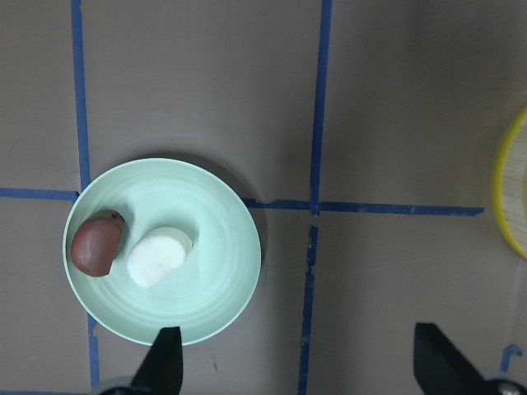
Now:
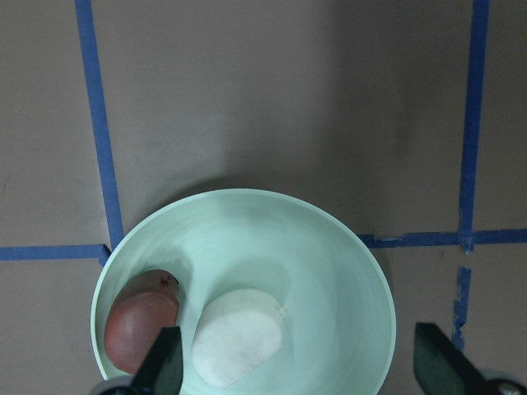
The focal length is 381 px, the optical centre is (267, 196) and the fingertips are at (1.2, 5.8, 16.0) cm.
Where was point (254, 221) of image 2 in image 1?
[176, 183]
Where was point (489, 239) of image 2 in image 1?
[329, 207]
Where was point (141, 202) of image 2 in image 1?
[103, 164]
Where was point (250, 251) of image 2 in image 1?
[173, 203]
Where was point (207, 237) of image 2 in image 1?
[145, 191]
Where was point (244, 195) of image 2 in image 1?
[170, 163]
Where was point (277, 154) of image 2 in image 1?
[195, 140]
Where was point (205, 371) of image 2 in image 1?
[135, 274]
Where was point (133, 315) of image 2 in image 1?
[91, 233]
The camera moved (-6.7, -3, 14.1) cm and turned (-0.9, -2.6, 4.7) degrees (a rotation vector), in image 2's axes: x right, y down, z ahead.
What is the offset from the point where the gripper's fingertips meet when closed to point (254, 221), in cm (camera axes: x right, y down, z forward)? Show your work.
Same point in image 1: (176, 183)
Lens distortion: small
With the camera's turn undone = (176, 183) rotated by (0.9, 2.6, -4.7) degrees = (193, 184)
Parallax in x = 193 - 254 = -61 px
Pixels from centre = 193 - 267 = -74 px
Depth = (focal length * move right - pixels from centre * move ahead) / parallax = (381 * (-6.7) - (-74) * 14.1) / (-61) = (-2552.7 - (-1043.4)) / (-61) = -1509.3 / (-61) = 24.7 cm
Right of the camera = (x - centre x) * depth / focal length = (254 - 267) * 24.7 / 381 = -0.8 cm
Down from the camera = (y - centre y) * depth / focal length = (221 - 196) * 24.7 / 381 = 1.6 cm
Offset = (right, down, depth) - fingertips = (-0.8, 1.6, 24.7) - (1.2, 5.8, 16.0) = (-2.0, -4.2, 8.7) cm
If I closed now, would that point be between the fingertips? no
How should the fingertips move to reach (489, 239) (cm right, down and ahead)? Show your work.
Same point in image 1: (329, 207)
Lens distortion: small
With the camera's turn undone = (329, 207) rotated by (0.9, 2.6, -4.7) degrees = (347, 195)
Parallax in x = 347 - 489 = -142 px
Pixels from centre = 347 - 267 = 80 px
Depth = (focal length * move right - pixels from centre * move ahead) / parallax = (381 * (-6.7) - 80 * 14.1) / (-142) = (-2552.7 - 1128) / (-142) = -3680.7 / (-142) = 25.9 cm
Right of the camera = (x - centre x) * depth / focal length = (489 - 267) * 25.9 / 381 = 15.1 cm
Down from the camera = (y - centre y) * depth / focal length = (239 - 196) * 25.9 / 381 = 2.9 cm
Offset = (right, down, depth) - fingertips = (15.1, 2.9, 25.9) - (1.2, 5.8, 16.0) = (13.9, -2.9, 9.9) cm
If I closed now, would that point be between the fingertips? no
